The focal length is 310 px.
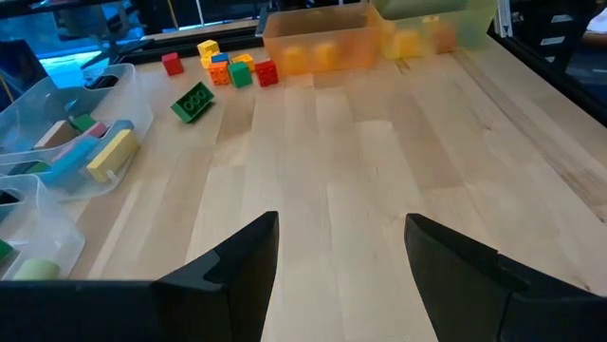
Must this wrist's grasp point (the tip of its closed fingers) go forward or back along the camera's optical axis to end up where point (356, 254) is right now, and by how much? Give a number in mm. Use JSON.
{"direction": "forward", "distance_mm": 164}

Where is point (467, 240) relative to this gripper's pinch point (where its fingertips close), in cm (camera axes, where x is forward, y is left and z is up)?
(-2.8, -3.3, 0.1)

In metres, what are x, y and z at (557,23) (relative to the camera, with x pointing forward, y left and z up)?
(0.609, -0.504, 0.302)

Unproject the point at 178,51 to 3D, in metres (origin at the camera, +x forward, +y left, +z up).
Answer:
(0.643, 0.269, 0.258)

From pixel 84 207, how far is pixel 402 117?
0.41 meters

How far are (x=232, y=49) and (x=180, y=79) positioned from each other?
135mm

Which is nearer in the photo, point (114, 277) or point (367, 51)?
point (114, 277)

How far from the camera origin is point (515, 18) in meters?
0.61

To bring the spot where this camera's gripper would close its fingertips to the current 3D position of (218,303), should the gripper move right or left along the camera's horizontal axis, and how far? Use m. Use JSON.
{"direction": "left", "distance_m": 0.026}

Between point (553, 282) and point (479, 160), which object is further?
point (479, 160)

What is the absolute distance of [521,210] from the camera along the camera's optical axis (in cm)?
28.4

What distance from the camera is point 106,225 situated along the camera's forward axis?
0.33 meters

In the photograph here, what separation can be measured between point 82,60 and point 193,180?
3.39 metres

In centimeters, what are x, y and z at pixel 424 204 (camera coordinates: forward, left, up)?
(30.3, -11.7, -3.0)

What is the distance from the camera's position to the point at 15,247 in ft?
1.07

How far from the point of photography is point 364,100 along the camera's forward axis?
448 millimetres

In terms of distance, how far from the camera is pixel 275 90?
0.50m

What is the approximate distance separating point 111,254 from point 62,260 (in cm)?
4.1

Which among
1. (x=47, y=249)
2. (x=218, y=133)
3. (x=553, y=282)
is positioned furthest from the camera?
(x=218, y=133)

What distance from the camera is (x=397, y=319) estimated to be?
23.0cm

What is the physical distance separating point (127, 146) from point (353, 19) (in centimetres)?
44.9

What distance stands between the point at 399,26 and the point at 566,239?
0.38m

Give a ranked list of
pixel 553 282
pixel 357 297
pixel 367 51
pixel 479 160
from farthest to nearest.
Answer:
pixel 367 51, pixel 479 160, pixel 357 297, pixel 553 282

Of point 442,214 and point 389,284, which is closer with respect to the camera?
point 389,284

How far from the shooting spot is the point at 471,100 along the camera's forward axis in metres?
0.42

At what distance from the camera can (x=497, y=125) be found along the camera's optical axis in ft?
1.22

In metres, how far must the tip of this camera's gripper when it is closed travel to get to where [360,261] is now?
0.17
